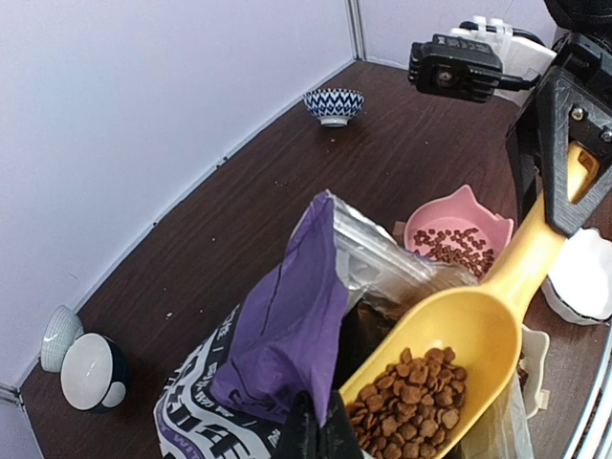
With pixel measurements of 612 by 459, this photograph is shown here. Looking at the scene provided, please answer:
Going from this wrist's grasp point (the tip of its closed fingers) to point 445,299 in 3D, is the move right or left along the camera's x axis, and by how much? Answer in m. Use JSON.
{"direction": "right", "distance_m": 0.056}

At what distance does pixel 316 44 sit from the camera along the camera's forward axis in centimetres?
68.4

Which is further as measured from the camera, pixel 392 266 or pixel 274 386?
pixel 392 266

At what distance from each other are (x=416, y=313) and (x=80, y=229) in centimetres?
55.6

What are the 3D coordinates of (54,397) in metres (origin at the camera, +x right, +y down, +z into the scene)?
(-0.440, 0.267, 0.377)

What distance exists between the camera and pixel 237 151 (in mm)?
623

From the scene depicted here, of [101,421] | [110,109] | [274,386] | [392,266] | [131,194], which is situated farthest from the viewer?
[131,194]

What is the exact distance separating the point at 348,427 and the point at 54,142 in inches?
21.10

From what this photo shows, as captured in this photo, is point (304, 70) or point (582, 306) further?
point (304, 70)

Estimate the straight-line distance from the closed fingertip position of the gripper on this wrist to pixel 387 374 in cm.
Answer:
5.8

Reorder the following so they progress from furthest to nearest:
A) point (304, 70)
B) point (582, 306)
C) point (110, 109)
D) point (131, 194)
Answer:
point (304, 70), point (131, 194), point (110, 109), point (582, 306)

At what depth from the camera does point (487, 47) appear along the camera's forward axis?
0.145m

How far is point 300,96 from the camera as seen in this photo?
0.720 metres

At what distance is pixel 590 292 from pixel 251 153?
61.7 centimetres

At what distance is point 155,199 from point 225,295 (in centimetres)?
26.6

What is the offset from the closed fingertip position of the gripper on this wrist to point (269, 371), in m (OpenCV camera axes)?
(-0.017, -0.007, 0.012)

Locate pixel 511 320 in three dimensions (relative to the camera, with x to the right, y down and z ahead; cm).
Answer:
(8.5, 3.5, 11.8)

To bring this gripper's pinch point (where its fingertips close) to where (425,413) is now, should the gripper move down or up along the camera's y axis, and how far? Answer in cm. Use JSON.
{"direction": "down", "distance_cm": 2.5}

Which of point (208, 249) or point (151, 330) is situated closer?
point (151, 330)

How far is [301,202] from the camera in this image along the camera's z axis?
507 mm

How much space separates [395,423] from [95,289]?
0.576 m

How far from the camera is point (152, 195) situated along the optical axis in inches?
21.65

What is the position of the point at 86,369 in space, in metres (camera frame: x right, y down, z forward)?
(-0.333, 0.190, 0.364)

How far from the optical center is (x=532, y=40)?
0.137 metres

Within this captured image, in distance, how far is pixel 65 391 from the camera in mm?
317

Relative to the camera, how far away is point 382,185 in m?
0.494

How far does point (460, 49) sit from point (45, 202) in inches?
22.30
